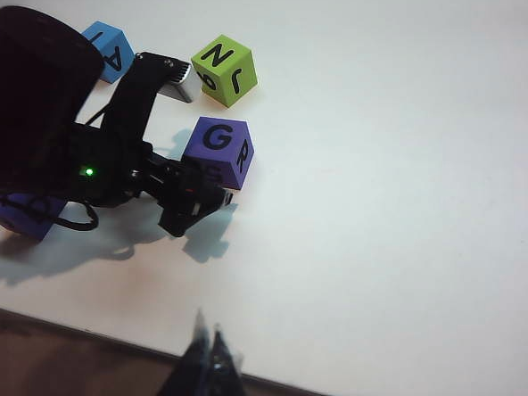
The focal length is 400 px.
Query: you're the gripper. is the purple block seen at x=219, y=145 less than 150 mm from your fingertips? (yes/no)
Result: No.
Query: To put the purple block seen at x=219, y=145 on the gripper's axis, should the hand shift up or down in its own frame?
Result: Down.
